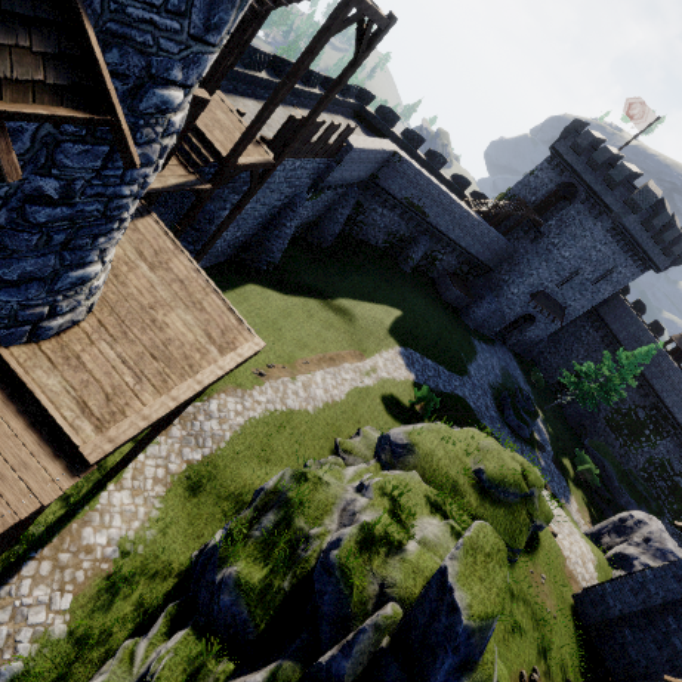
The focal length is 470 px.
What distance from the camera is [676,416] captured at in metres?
41.6

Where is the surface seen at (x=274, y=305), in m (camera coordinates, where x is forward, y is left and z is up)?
(26.44, 3.76, 2.03)

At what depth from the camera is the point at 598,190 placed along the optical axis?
37.7 m

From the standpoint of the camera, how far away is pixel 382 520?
11964mm

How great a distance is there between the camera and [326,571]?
1031 cm

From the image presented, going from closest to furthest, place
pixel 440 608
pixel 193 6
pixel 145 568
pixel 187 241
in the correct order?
pixel 193 6
pixel 440 608
pixel 145 568
pixel 187 241

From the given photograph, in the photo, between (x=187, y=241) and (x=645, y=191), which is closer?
(x=187, y=241)

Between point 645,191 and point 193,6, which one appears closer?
point 193,6

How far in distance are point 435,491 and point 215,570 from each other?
7029 millimetres

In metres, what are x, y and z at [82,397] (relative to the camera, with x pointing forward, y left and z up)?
(7.61, 4.18, -0.90)

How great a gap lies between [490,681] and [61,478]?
837 centimetres

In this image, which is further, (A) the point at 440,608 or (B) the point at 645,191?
(B) the point at 645,191

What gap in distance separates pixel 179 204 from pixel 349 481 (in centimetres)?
1077

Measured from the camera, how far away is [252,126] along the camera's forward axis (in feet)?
44.8

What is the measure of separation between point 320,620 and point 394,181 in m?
29.5

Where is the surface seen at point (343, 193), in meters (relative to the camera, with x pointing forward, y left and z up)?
(33.17, -0.18, 10.52)

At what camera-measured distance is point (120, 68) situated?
506 centimetres

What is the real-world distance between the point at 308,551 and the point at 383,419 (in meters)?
12.6

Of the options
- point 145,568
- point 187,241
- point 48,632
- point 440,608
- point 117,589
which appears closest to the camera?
point 440,608

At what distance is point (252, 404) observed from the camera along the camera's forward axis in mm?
18163

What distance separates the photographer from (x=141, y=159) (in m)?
6.33

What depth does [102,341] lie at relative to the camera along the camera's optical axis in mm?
8442

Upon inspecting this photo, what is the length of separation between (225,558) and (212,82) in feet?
37.1
